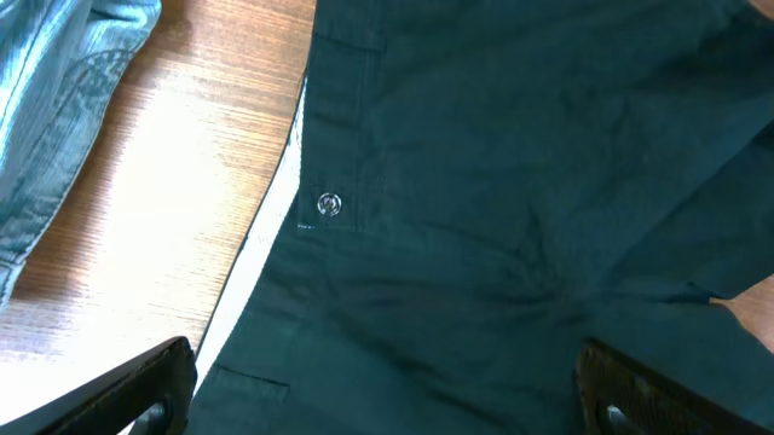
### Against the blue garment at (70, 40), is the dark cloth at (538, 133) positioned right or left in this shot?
right

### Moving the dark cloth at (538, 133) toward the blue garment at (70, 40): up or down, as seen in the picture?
up

